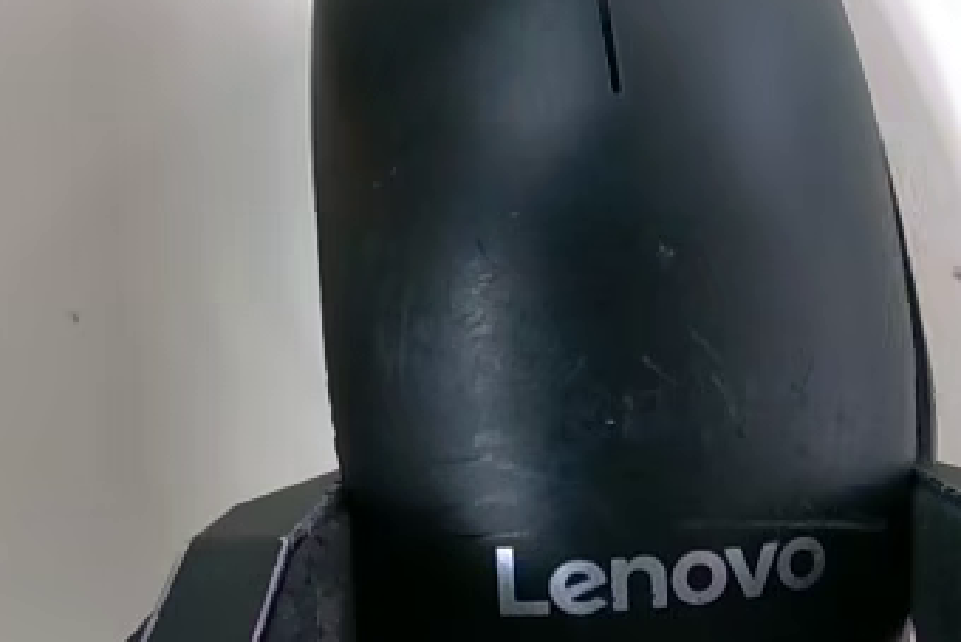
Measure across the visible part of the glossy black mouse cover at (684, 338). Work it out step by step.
Actual size ≈ 5.3 cm
Endpoints: (329, 377), (910, 314)
Size in the image = √((910 − 329)² + (377 − 314)²) = 584 px
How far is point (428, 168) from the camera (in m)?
0.10
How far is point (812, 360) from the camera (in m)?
0.09
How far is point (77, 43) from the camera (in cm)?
13.8
